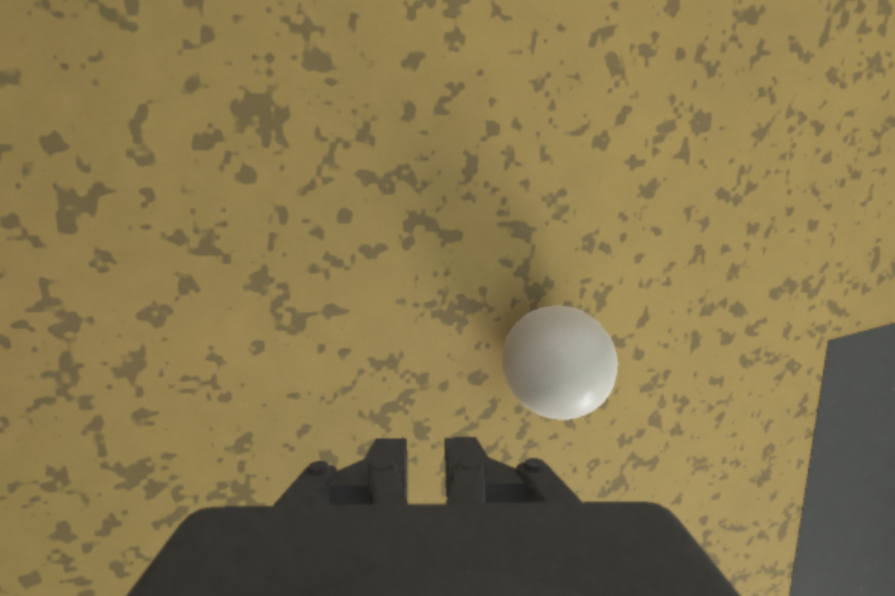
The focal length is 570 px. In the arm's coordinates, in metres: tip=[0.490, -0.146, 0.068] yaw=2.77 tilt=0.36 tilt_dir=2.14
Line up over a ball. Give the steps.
Ball: at (559, 362)
Spot straight below the gripper: (371, 351)
Offset right in the image ~ 0.058 m
Offset up in the image ~ 0.004 m
Image right, in the arm's axes = (cos(yaw), sin(yaw)) = (cos(2.77), sin(2.77)) = (-0.932, 0.363)
Image up, in the arm's axes = (-sin(yaw), cos(yaw)) = (-0.363, -0.932)
Move = offset right * image right + offset up * image up = 0.058 * (-0.932, 0.363) + 0.004 * (-0.363, -0.932) = (-0.056, 0.017) m
Target = tip + move = (0.490, -0.146) + (-0.056, 0.017) = (0.434, -0.129) m
Length of the move = sqrt((-0.056)**2 + 0.017**2) = 0.059 m
Already lined up (within 0.02 m)? 0.059 >= 0.02, so no
